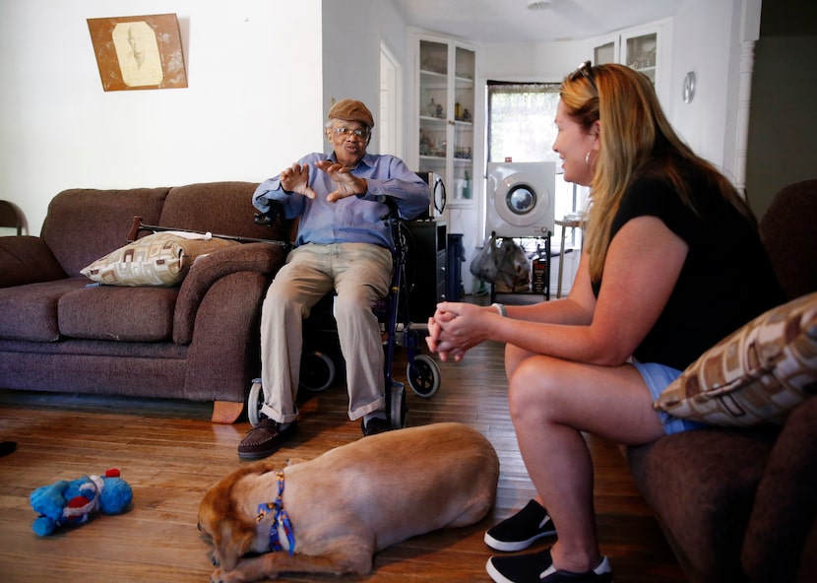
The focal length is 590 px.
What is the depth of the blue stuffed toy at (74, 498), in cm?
155.0
